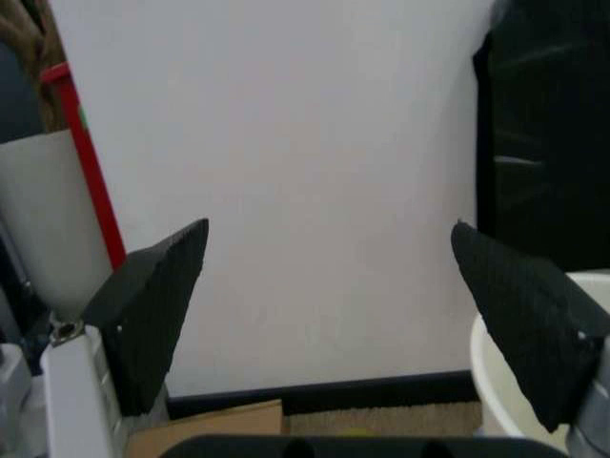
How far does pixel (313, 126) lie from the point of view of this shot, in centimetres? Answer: 47.0
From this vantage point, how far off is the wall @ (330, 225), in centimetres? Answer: 51.5
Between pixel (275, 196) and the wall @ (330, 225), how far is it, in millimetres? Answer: 97
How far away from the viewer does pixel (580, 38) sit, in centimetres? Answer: 36.8
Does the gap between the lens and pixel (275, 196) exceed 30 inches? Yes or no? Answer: No.
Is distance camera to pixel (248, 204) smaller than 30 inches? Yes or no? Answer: Yes.
